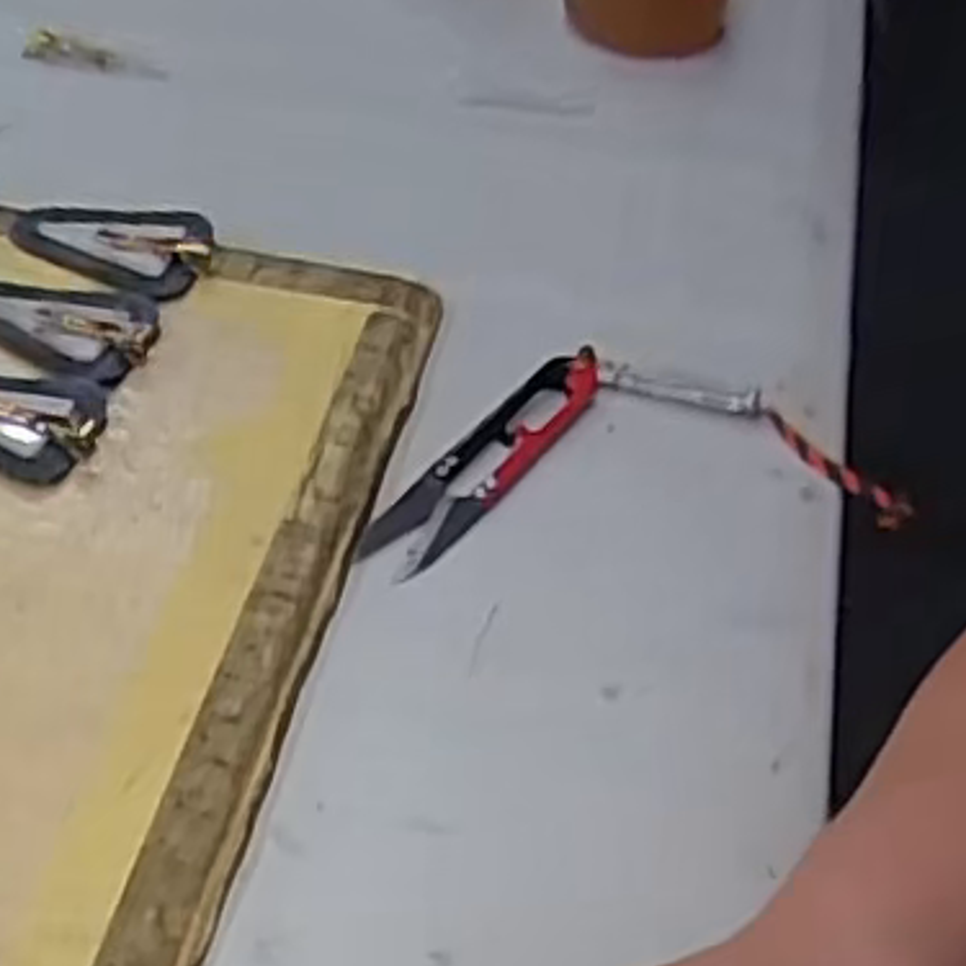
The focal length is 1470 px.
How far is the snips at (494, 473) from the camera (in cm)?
44.3
